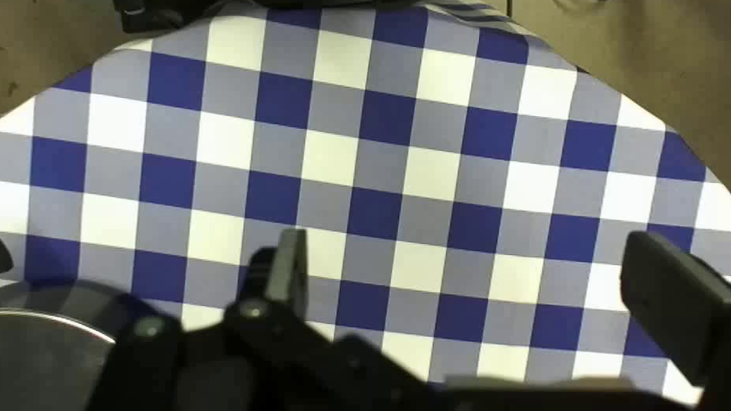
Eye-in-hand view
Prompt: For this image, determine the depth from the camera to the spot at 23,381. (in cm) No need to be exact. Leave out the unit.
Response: 48

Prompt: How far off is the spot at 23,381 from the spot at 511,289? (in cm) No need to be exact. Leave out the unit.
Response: 42

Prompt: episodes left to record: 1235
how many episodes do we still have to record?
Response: 1235 episodes

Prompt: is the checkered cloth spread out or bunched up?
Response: spread out flat

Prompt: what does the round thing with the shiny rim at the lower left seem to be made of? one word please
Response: metal

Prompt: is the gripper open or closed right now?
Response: it's open

